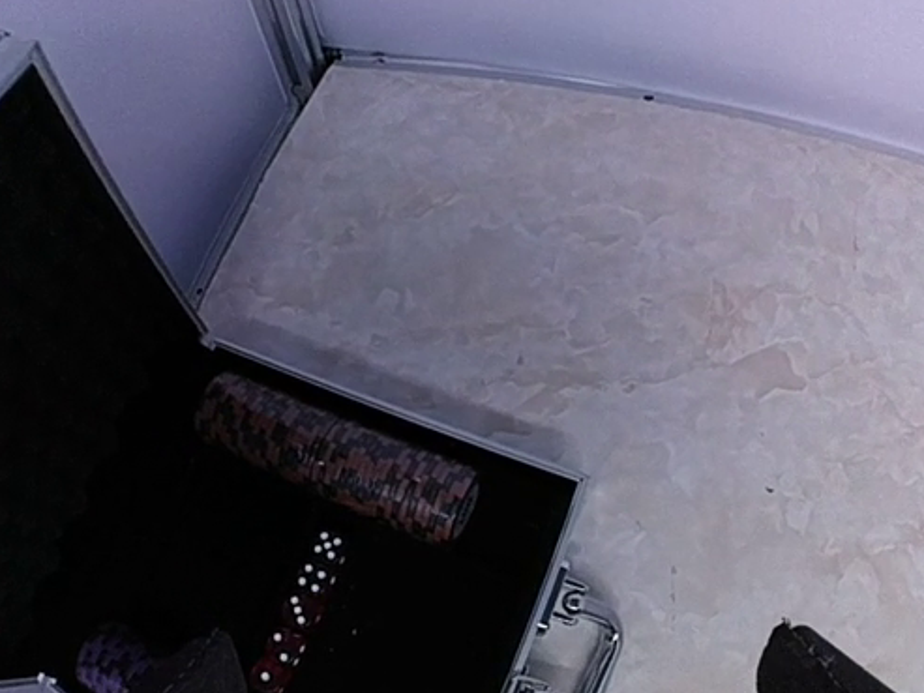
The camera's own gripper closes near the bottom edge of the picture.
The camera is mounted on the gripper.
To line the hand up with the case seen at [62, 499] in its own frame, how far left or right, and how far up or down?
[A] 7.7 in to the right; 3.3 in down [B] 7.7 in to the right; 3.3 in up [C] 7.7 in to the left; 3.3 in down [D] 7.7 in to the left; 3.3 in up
[C] 7.7 in to the left; 3.3 in down

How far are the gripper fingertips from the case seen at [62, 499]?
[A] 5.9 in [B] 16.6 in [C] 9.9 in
[C] 9.9 in

